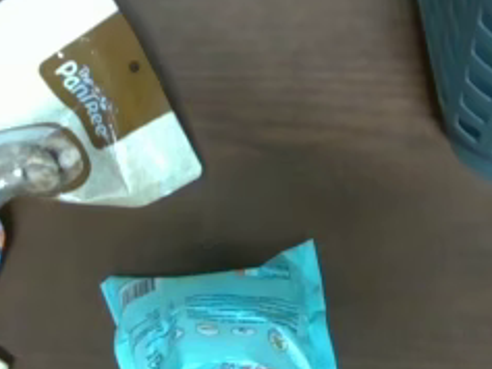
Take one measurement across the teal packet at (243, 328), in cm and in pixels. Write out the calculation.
Actual size ≈ 11.1 cm
Opposite edges: (118, 352), (324, 314)
Size in pixels = √((324 - 118)² + (352 - 314)²) = 209 px
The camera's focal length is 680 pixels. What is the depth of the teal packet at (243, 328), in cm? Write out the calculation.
Distance from the camera = focal length × actual size / size in pixels = 680 × 11.1 / 209 = 36.1 cm
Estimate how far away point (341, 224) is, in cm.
40.6
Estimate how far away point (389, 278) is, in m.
0.386
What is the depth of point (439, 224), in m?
0.397
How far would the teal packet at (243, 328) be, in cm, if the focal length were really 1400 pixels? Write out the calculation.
Distance from the camera = focal length × actual size / size in pixels = 1400 × 11.1 / 209 = 74.4 cm
